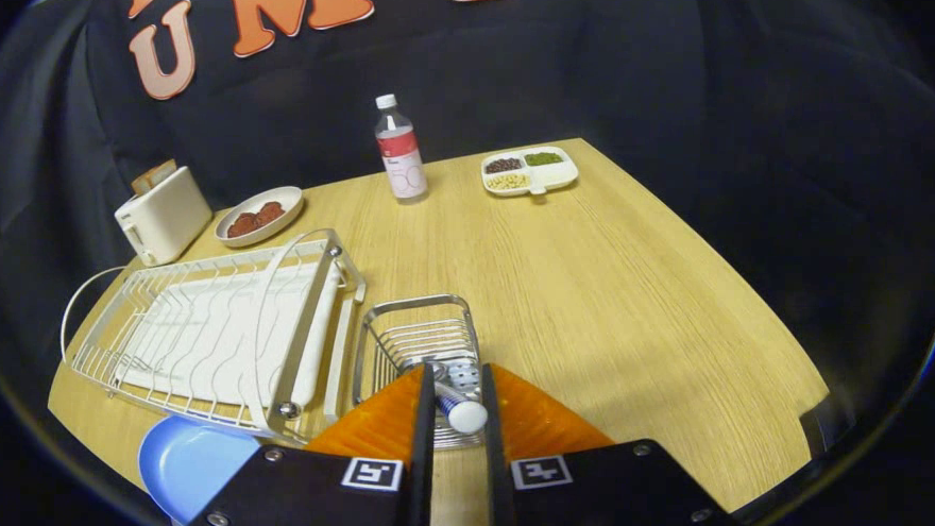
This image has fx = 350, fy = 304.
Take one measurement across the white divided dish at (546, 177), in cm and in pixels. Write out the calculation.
Physical size ≈ 15.2 cm
Edges: (482, 179), (574, 164)
Size in the image = √((574 - 482)² + (179 - 164)²) = 93 px
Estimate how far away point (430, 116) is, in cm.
69.8
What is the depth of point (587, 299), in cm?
30.5
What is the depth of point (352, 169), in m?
0.757
